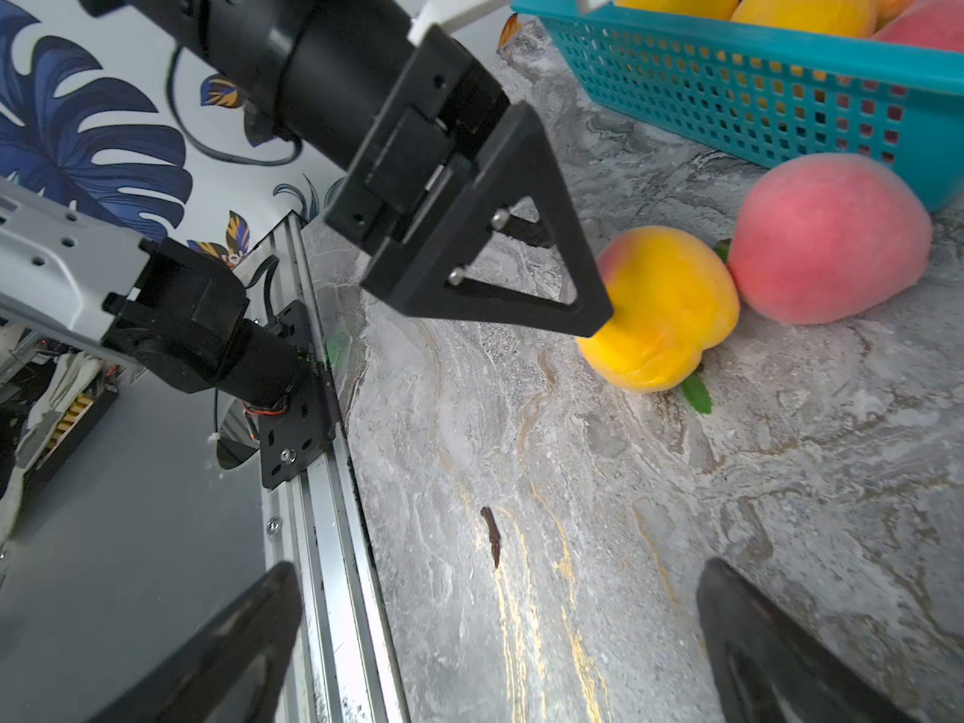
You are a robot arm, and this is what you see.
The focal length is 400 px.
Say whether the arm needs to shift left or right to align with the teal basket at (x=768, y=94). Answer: My answer: right.
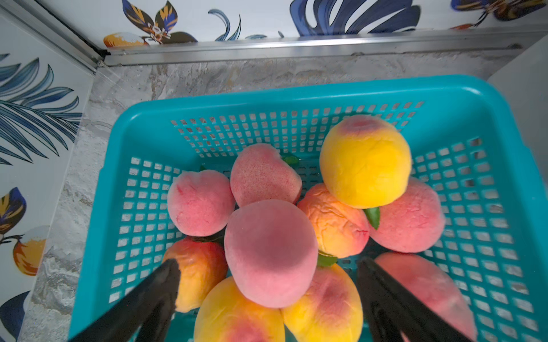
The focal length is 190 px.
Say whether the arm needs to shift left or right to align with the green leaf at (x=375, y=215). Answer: My answer: right.
